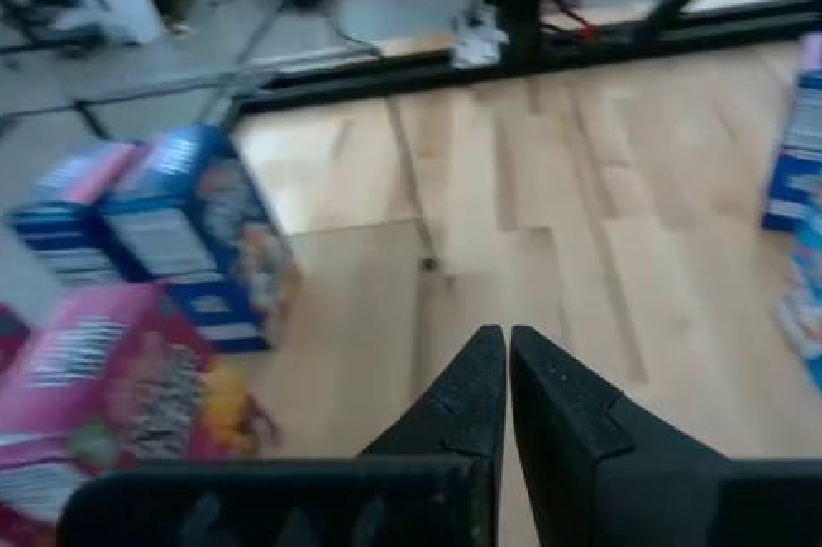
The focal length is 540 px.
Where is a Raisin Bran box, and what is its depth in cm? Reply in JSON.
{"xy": [95, 409], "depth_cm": 17.3}
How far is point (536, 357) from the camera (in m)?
0.088
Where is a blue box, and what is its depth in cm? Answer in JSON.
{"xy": [186, 215], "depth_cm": 26.1}
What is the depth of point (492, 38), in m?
0.680
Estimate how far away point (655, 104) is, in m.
0.561
